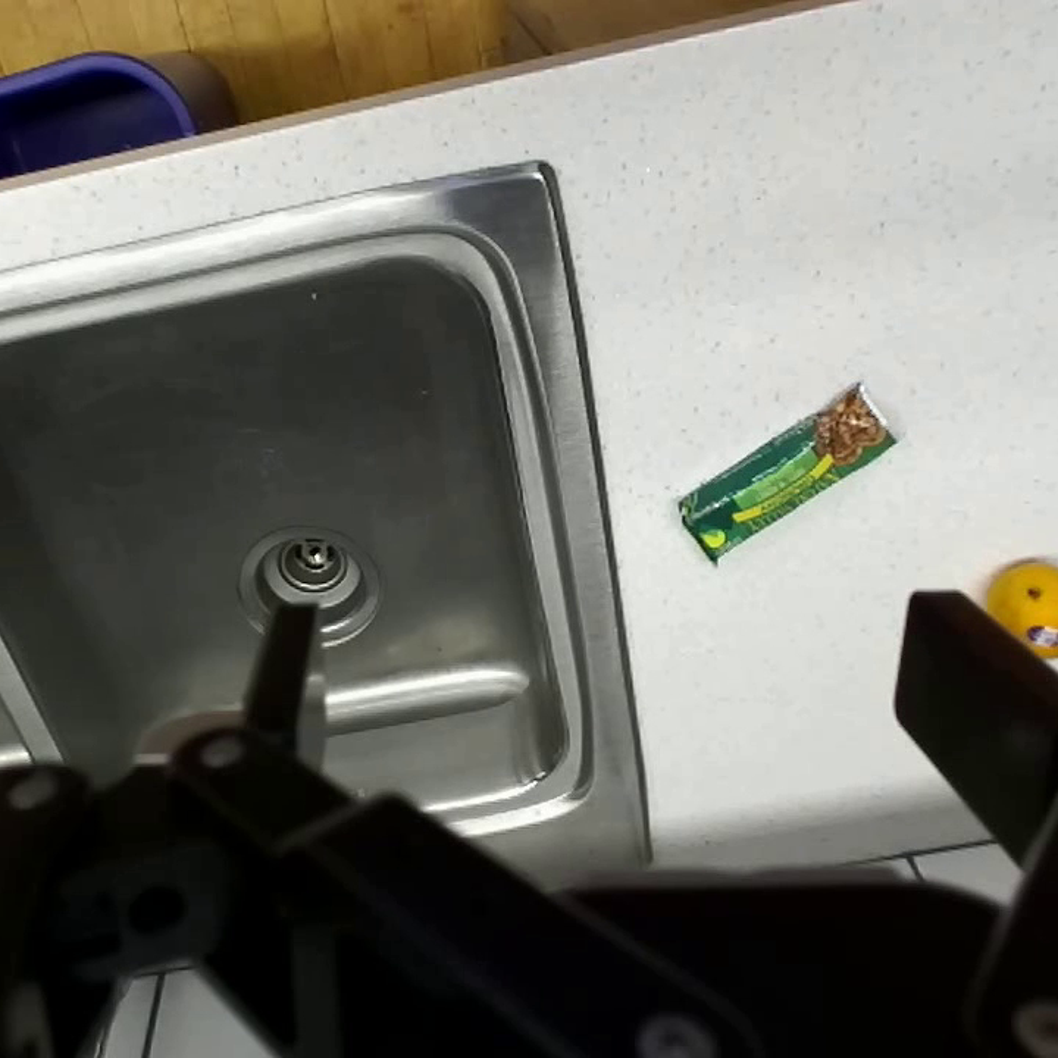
To slide the green snack packet @ (789, 475) away from the orange fruit @ (1042, 609), which way should I push it, left or right, from the camera's view?
left
If the photo were rotated 90 degrees clockwise, would the orange fruit @ (1042, 609) appear below or above the green snack packet @ (789, 475)?
below
